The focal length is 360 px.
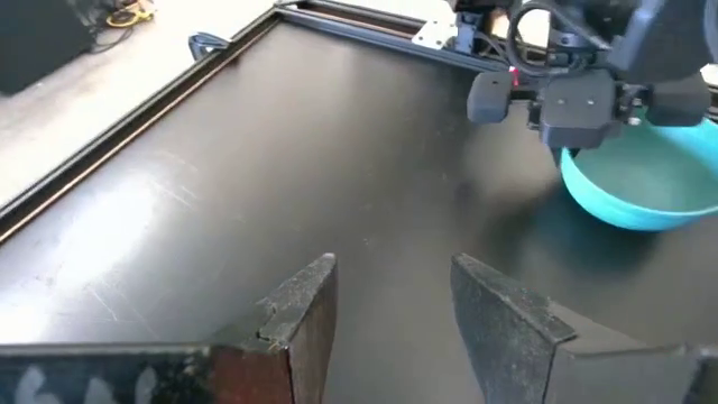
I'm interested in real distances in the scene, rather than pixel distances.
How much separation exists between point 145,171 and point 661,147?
0.617 meters

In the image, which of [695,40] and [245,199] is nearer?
[695,40]

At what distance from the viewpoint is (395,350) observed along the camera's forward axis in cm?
32.4

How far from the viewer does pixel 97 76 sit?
7.132ft

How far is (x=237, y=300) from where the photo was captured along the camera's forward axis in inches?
14.25

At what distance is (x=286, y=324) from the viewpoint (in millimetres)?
64

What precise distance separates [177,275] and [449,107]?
1.311ft

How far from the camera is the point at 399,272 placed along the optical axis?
1.205 feet

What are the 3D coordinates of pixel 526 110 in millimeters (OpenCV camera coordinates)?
(223, -128, 490)

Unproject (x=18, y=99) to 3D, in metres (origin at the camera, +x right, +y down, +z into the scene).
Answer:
(-1.992, -0.613, 2.086)

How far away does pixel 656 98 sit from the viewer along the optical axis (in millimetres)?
290

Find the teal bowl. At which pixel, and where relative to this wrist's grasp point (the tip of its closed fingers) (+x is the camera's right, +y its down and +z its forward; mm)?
(650, 184), offset (301, -41, 278)

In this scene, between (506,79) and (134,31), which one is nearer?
(506,79)

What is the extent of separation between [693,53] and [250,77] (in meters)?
0.532

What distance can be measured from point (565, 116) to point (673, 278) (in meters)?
0.208

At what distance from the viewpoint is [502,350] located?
0.246 feet

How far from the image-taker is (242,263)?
386 millimetres
